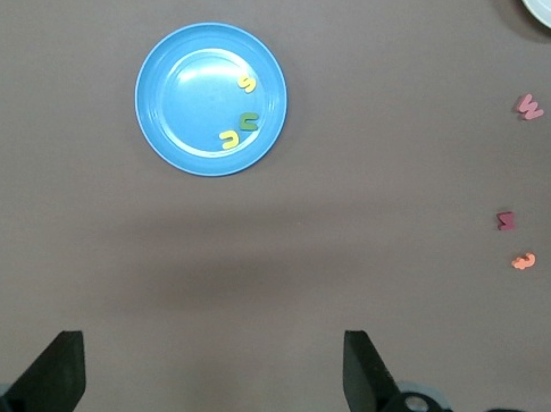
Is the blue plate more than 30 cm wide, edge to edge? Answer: No.
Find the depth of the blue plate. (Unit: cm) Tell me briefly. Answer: That's 58.6 cm.
